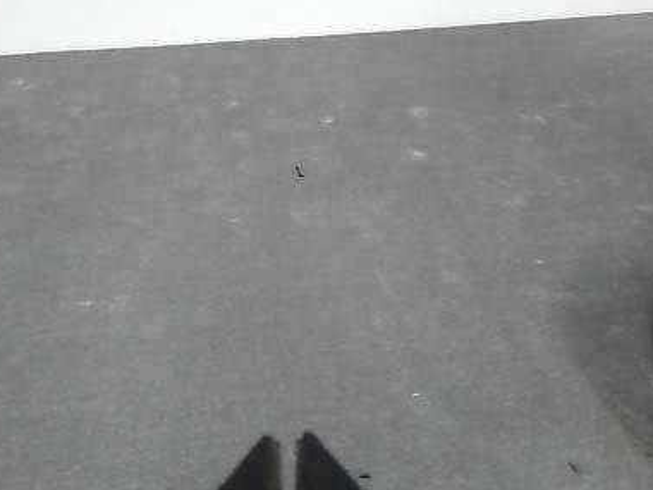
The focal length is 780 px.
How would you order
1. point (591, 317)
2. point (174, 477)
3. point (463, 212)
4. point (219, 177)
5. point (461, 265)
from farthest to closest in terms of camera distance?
point (219, 177)
point (463, 212)
point (461, 265)
point (591, 317)
point (174, 477)

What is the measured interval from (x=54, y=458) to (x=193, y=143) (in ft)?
0.91

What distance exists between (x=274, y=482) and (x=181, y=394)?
207 mm

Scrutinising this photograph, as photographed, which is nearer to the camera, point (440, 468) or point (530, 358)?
point (440, 468)

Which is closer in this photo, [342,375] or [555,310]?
[342,375]

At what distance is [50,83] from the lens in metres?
0.61

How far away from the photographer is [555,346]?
33.0 cm

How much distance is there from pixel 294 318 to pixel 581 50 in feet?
1.40

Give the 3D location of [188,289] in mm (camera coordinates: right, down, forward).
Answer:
(-66, 21, 367)

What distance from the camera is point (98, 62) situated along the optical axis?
2.147 feet

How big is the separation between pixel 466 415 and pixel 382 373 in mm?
38

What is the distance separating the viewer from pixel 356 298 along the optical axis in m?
0.36

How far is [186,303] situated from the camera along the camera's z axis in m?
0.36

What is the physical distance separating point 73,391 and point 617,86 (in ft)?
1.49

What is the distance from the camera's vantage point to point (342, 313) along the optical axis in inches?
13.79

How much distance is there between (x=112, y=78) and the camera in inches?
24.58

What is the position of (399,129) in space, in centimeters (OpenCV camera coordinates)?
(4.8, -7.7, 52.6)

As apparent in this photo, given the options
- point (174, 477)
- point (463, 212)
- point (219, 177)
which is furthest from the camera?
point (219, 177)

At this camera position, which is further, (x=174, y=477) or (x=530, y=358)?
(x=530, y=358)

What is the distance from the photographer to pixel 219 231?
0.41m

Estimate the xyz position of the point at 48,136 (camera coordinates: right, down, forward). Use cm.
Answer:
(-18.9, -7.4, 52.6)

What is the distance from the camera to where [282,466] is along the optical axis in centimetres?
27.4

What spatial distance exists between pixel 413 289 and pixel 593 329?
0.261 ft
